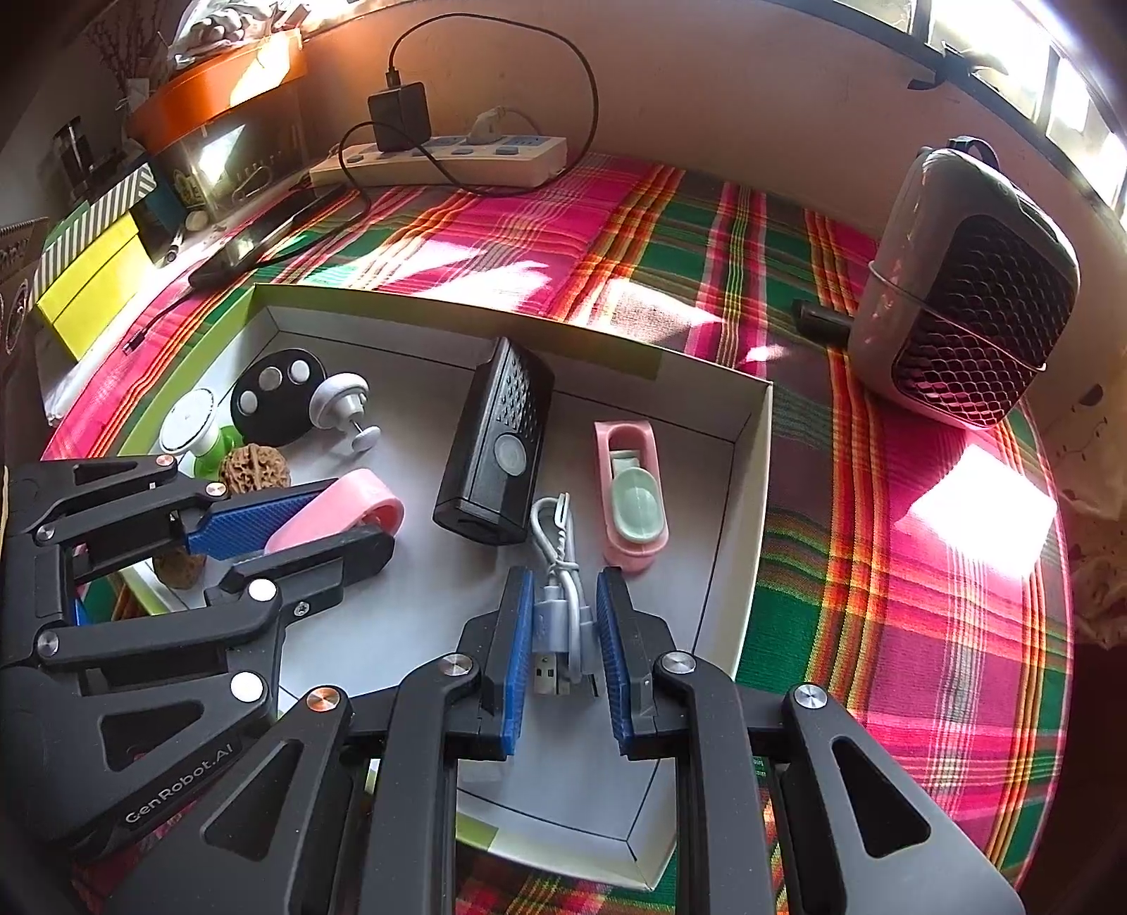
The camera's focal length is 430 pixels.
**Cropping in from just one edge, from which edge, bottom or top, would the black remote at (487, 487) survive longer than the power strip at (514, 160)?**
top

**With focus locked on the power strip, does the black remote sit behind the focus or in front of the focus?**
in front of the focus

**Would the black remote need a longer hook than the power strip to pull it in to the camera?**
no

